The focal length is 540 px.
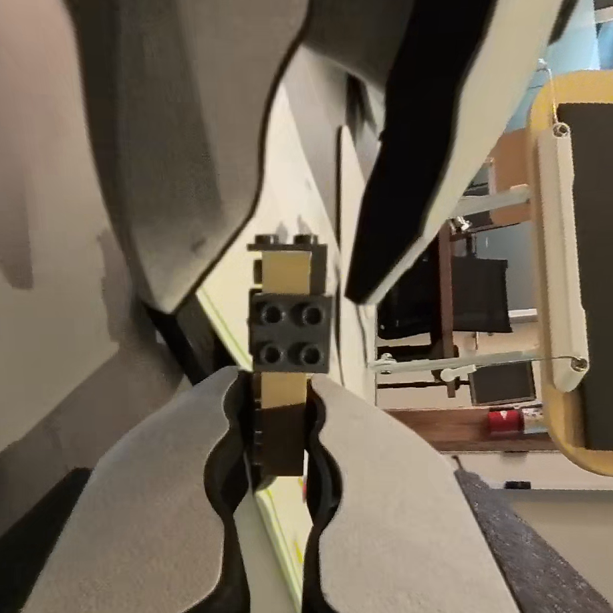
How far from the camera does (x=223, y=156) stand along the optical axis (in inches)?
2.97

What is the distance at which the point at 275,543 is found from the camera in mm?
230

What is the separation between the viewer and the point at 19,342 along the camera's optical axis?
10.7 centimetres

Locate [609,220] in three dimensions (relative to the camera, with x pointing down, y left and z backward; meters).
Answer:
(-0.058, -0.232, -0.456)

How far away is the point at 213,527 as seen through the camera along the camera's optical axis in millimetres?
76

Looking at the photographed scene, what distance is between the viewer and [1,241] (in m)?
0.107

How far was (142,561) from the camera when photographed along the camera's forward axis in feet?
0.227

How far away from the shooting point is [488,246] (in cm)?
397.7

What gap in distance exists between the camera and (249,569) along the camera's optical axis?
0.203m

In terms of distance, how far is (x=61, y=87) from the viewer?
13.5cm
